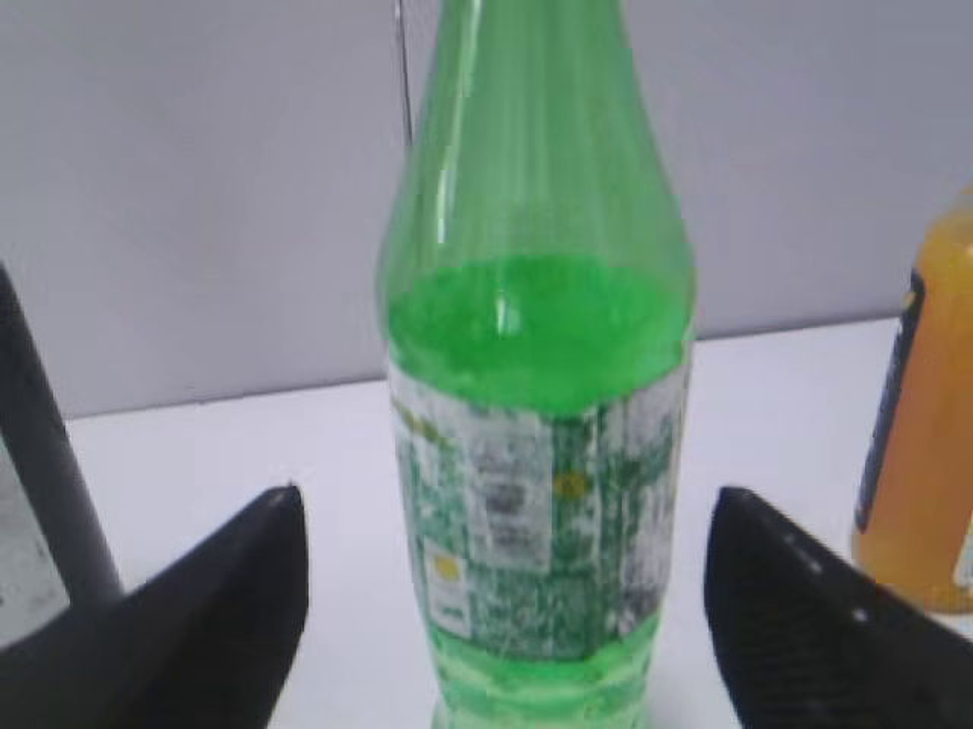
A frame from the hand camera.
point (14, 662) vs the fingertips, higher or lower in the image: Lower.
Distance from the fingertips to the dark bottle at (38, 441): 0.163m.
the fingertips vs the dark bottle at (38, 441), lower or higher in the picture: Lower.
